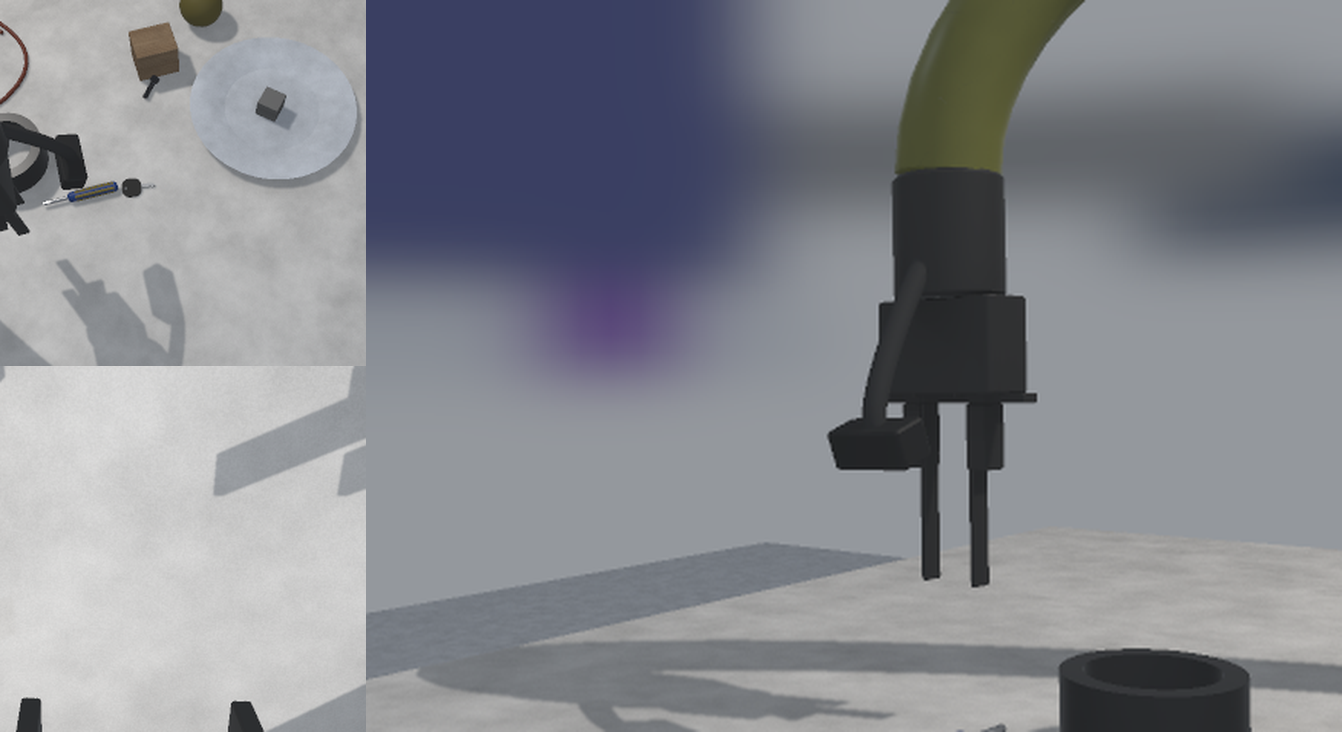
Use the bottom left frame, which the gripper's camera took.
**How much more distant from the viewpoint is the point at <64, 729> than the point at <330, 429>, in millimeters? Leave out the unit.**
34

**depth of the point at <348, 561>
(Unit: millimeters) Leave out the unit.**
195

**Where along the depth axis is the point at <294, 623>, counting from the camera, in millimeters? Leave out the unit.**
202

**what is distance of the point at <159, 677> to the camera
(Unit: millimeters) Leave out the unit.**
203

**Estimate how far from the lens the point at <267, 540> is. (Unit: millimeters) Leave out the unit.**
186

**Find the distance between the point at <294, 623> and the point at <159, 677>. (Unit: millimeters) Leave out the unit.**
54

